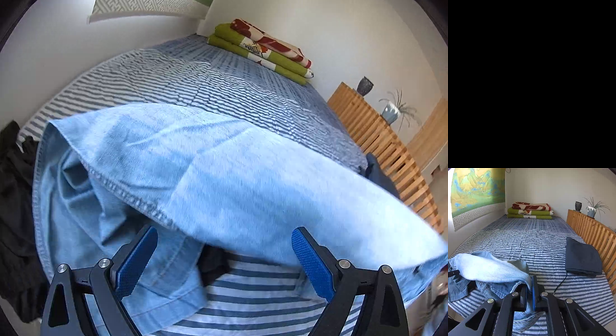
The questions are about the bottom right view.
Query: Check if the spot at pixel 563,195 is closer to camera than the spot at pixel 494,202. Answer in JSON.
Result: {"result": false}
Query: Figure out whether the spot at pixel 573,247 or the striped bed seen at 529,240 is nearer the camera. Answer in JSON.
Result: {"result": "spot at pixel 573,247"}
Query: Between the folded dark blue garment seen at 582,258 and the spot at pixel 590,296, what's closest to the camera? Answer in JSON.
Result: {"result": "spot at pixel 590,296"}
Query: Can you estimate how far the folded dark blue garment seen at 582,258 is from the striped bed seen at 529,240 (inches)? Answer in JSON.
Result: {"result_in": 17.7}
